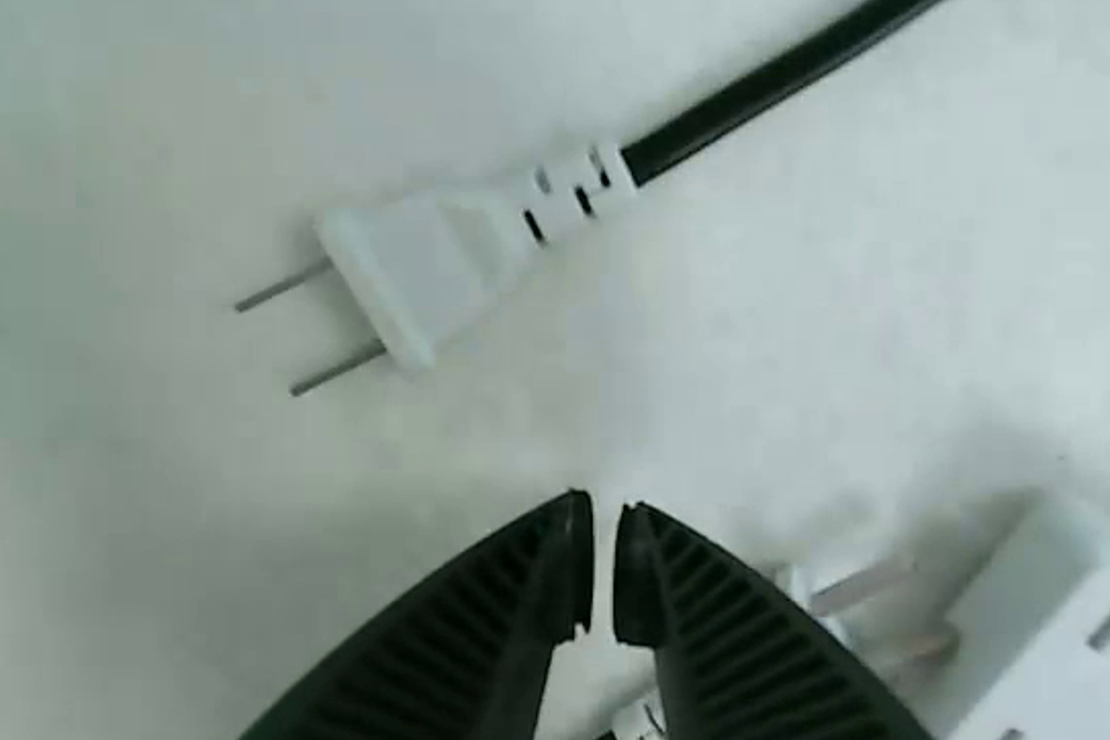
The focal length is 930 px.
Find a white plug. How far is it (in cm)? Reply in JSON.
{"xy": [430, 260], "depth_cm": 13.5}
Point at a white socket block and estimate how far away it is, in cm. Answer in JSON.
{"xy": [1102, 659], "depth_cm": 13.6}
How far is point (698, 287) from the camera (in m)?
0.132
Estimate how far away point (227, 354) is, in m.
0.141
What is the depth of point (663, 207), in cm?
12.9
